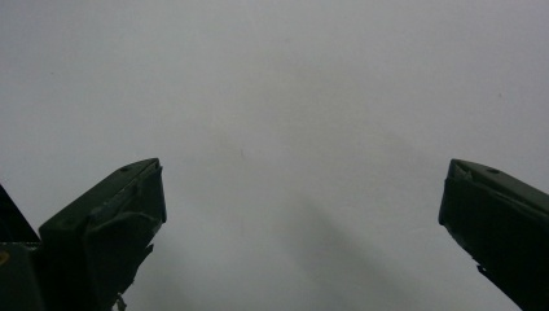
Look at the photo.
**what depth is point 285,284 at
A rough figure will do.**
14 cm

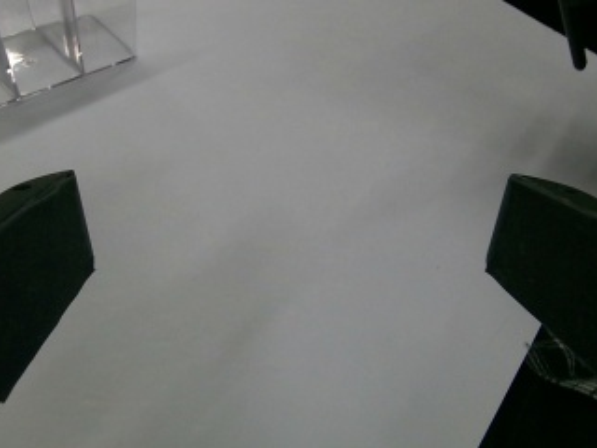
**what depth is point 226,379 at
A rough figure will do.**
17 cm

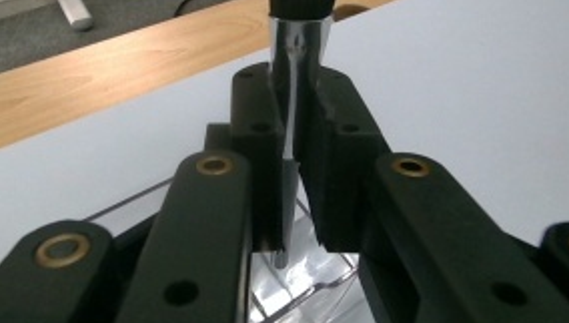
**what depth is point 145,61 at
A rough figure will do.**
37 cm

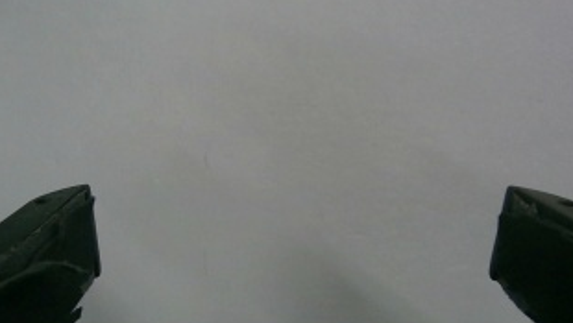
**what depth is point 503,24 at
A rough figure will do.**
20 cm

